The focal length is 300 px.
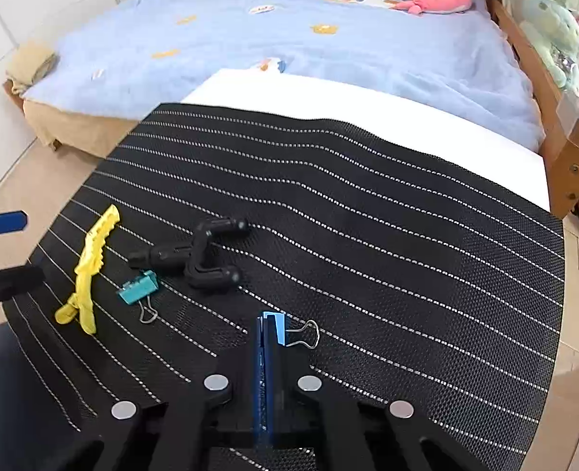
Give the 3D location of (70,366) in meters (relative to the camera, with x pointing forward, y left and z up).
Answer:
(0.149, 0.151, -0.091)

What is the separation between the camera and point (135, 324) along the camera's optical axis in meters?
0.164

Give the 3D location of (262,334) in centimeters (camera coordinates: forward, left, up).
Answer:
(10.7, 1.0, -3.7)

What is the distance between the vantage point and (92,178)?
25.6 cm

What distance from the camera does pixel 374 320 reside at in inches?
6.00

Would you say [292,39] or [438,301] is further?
[292,39]

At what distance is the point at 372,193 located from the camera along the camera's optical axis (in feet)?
0.649

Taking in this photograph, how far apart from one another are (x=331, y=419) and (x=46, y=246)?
29.2 cm

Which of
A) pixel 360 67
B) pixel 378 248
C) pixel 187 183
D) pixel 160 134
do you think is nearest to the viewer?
pixel 378 248

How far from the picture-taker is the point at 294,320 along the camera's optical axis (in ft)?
0.516

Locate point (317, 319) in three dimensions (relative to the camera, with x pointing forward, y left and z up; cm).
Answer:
(15.7, -1.6, -4.5)

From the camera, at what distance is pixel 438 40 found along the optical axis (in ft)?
1.661

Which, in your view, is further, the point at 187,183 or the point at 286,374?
the point at 187,183

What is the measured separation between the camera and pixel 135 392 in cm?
13.9

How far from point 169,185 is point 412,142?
0.205 m

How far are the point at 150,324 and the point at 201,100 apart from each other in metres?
0.248

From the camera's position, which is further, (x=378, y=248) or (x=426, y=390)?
(x=378, y=248)

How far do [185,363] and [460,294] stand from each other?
16.5 cm

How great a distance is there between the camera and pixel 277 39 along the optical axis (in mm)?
529

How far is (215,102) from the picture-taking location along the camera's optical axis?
29.0 centimetres

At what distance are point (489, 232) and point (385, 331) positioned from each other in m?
0.106

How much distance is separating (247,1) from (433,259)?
1.083m

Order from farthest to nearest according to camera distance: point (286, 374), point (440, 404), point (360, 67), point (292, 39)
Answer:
point (292, 39) > point (360, 67) > point (440, 404) > point (286, 374)
